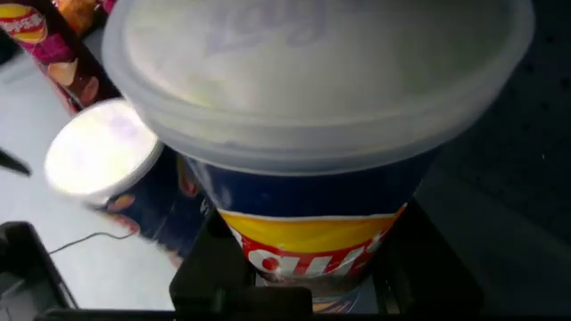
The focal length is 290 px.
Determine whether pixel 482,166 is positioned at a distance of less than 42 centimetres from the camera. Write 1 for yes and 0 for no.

1

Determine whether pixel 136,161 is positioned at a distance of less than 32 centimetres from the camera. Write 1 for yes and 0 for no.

1

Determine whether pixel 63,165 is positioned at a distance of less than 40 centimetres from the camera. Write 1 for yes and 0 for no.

1

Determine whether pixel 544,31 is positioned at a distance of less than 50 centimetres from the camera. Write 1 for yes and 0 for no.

1

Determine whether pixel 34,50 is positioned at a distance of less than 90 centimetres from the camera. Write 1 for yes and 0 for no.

1

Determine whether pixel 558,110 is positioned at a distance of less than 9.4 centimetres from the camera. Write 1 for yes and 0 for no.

0

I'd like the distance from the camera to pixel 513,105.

About 25.3 centimetres.

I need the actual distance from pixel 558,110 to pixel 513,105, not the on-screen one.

Just about 2.9 centimetres.

